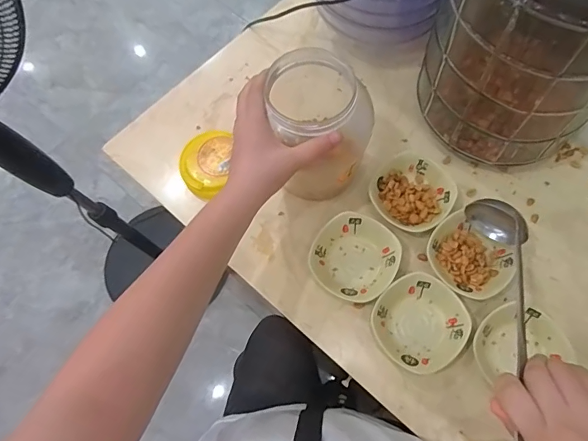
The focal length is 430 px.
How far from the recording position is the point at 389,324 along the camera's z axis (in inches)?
19.23

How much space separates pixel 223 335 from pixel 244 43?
2.875 ft

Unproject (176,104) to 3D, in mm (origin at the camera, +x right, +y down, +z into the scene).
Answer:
(-162, -165, 621)

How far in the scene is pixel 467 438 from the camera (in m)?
0.450

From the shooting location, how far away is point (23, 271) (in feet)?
4.584

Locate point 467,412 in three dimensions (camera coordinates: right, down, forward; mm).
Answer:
(195, 216, 466)

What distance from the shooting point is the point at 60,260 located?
1.398 metres

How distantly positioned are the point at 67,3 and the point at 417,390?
187.2 centimetres

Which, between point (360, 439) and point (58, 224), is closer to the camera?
point (360, 439)

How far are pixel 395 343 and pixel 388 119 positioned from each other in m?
0.310

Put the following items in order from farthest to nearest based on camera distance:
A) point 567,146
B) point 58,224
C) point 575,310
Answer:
point 58,224 > point 567,146 > point 575,310

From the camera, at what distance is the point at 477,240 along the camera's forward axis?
50.9 centimetres

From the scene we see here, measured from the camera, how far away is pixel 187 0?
5.363ft

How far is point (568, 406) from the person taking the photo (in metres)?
0.264

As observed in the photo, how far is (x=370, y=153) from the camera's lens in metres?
0.583

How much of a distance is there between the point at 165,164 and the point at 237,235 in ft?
0.793

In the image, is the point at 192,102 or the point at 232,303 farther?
the point at 232,303

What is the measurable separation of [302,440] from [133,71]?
5.128ft

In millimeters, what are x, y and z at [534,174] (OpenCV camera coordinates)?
(323, -62, 541)

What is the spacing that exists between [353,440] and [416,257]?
0.226 m

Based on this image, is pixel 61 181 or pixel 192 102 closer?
pixel 192 102

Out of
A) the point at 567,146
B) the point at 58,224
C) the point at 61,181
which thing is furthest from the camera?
the point at 58,224

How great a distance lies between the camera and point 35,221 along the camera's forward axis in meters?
1.440
